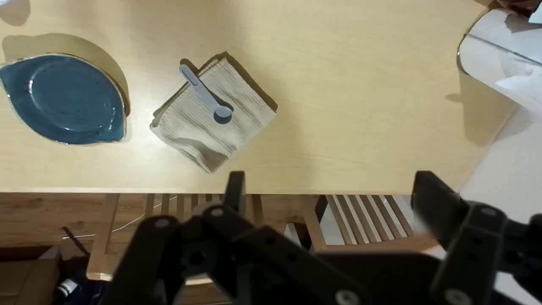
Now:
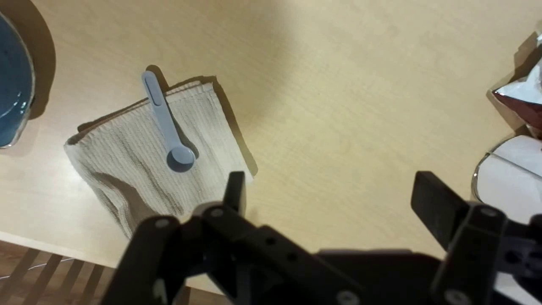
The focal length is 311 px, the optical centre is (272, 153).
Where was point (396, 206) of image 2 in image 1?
[394, 100]
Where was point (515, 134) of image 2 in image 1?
[488, 9]
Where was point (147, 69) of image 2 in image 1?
[181, 63]
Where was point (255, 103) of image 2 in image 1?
[260, 60]
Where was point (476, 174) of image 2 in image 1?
[458, 53]
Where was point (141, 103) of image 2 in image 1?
[185, 86]
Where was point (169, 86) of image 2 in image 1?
[198, 69]
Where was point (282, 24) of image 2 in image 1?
out of view
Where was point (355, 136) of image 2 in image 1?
[344, 58]
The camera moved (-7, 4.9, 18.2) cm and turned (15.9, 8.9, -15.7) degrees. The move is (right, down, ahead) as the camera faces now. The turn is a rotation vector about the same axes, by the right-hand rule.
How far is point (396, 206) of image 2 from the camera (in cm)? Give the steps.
In image 1: (394, 100)
Lens distortion: small
Corrected for the turn = (394, 100) rotated by (-15.9, -8.9, 15.7) degrees = (339, 214)
Shift in x = 339 − 396 = -57 px
Pixels from centre = 339 − 272 = 67 px
Depth = (focal length × move right − pixels from centre × move ahead) ÷ shift = (311 × (-7) − 67 × 18.2) ÷ (-57) = (-2177 − 1219.4) ÷ (-57) = -3396.4 ÷ (-57) = 59.6 cm
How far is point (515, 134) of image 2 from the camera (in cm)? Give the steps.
In image 1: (488, 9)
Lens distortion: small
Corrected for the turn = (488, 9) rotated by (-15.9, -8.9, 15.7) degrees = (429, 158)
Shift in x = 429 − 515 = -86 px
Pixels from centre = 429 − 272 = 157 px
Depth = (focal length × move right − pixels from centre × move ahead) ÷ shift = (311 × (-7) − 157 × 18.2) ÷ (-86) = (-2177 − 2857.4) ÷ (-86) = -5034.4 ÷ (-86) = 58.5 cm
